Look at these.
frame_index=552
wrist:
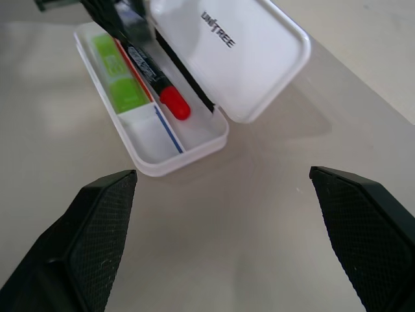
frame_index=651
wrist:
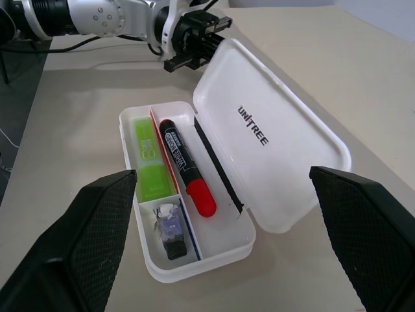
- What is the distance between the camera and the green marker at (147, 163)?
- Roughly 0.251 metres.
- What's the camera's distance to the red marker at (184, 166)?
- Roughly 0.251 metres.
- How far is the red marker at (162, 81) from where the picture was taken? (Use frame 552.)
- Roughly 0.253 metres.
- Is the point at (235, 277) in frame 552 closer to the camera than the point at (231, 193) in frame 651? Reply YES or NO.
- YES.
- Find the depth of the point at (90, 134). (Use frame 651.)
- Roughly 0.293 metres.
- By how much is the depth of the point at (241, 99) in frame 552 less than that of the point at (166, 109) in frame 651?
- 0.086 metres.
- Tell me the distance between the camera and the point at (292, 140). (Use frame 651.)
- Roughly 0.208 metres.
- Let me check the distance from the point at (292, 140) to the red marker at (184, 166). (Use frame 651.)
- Roughly 0.102 metres.
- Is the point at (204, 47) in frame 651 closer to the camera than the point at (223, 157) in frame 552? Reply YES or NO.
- NO.
